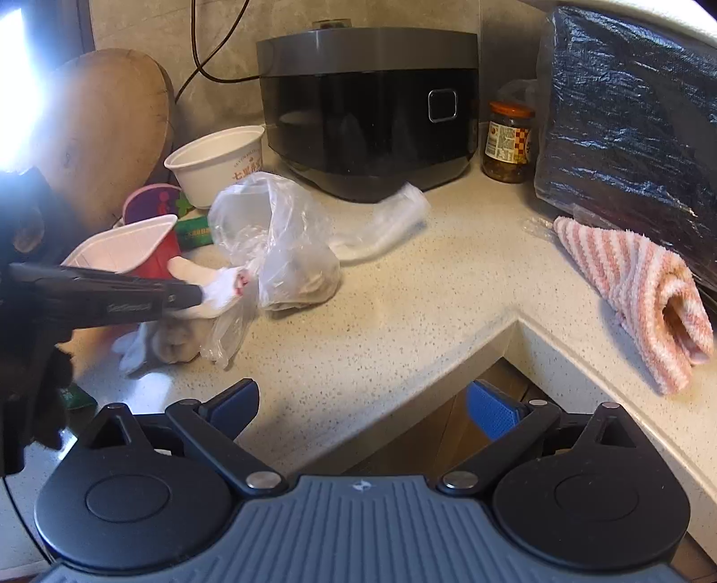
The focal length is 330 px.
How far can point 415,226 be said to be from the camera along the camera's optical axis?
13.93 inches

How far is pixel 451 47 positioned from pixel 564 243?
25.2 centimetres

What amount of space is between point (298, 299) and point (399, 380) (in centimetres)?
10.4

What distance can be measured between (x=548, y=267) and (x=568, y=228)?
0.048 meters

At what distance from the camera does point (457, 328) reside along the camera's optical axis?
24.9 centimetres

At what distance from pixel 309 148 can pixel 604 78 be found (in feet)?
1.155

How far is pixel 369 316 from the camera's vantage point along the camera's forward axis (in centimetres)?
26.5

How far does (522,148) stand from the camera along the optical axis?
0.388m

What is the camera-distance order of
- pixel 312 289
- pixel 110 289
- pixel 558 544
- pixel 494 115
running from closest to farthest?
1. pixel 558 544
2. pixel 110 289
3. pixel 312 289
4. pixel 494 115

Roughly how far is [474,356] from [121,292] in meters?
0.238

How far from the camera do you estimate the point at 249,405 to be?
0.382ft

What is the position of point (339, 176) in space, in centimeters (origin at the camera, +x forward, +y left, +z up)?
(38.4, 2.7, 15.8)

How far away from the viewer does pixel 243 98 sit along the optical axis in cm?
52.7

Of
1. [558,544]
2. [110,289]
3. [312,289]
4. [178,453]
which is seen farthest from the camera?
[312,289]

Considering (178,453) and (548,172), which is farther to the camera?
(548,172)

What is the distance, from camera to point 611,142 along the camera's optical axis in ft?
0.723

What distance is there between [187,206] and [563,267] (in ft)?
1.621

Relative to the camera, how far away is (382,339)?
247 mm

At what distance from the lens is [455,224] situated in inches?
14.02

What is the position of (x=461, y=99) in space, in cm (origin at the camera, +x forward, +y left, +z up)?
(33.6, -12.2, 25.2)

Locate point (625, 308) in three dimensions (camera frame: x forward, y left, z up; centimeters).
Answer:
(20.4, -21.1, -0.1)

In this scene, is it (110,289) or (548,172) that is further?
(548,172)

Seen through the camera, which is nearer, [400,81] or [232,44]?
[400,81]
